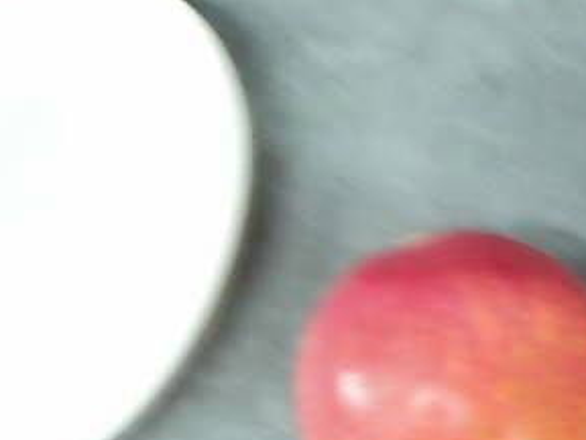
Which has the larger distance to the camera, pixel (143, 379) or pixel (564, 333)?
A. pixel (564, 333)
B. pixel (143, 379)
Answer: B.
Which has the larger distance to the camera, pixel (479, 178) or pixel (68, 157)?
A. pixel (68, 157)
B. pixel (479, 178)
Answer: A.
Which has the larger distance to the camera, pixel (208, 402) or pixel (62, 1)?
A. pixel (62, 1)
B. pixel (208, 402)
Answer: A.
Guess how far pixel (275, 172) is from the lens.
A. 16.6 centimeters
B. 8.8 centimeters
C. 31.3 centimeters
D. 59.0 centimeters
Answer: C.
Estimate the true distance between pixel (68, 157) and pixel (564, 333).
A. 3.9 centimeters
B. 22.1 centimeters
C. 12.3 centimeters
D. 6.9 centimeters
Answer: B.
